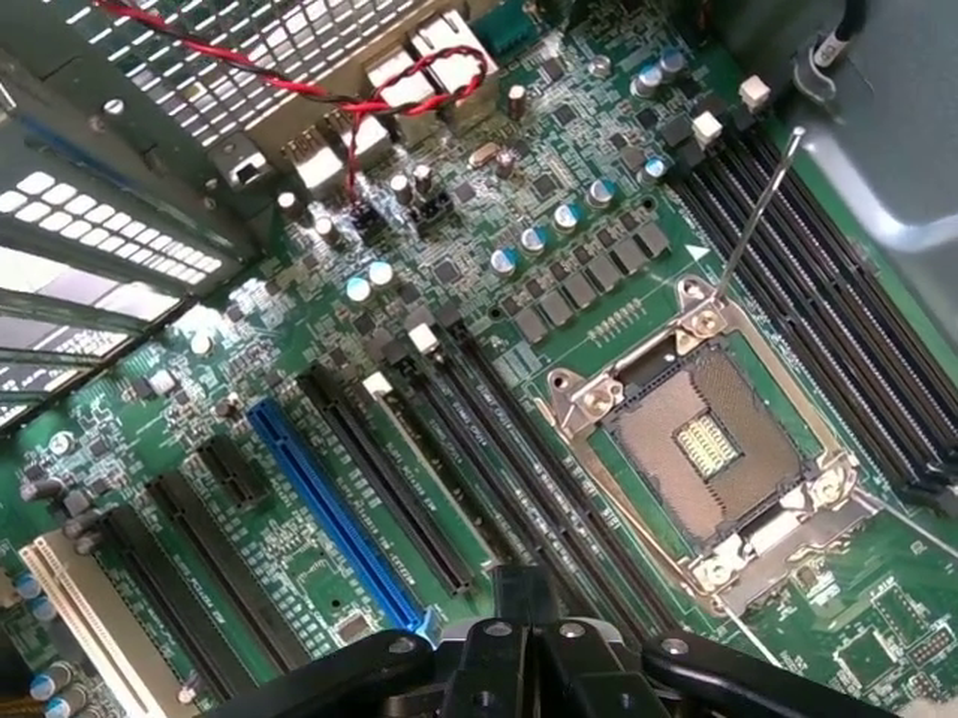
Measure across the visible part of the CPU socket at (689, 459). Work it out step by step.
True span ≈ 7.8 cm
Endpoints: (618, 512), (797, 382)
Span in the image = √((797 − 618)² + (512 − 382)²) = 221 px
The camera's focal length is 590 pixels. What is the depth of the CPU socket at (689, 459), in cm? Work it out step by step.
Distance from the camera = focal length × true span ÷ span in the image = 590 × 7.8 ÷ 221 = 20.8 cm
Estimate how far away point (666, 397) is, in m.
0.203
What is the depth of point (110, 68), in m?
0.125
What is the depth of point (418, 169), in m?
0.194
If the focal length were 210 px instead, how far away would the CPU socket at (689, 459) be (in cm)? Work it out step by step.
Distance from the camera = focal length × true span ÷ span in the image = 210 × 7.8 ÷ 221 = 7.4 cm
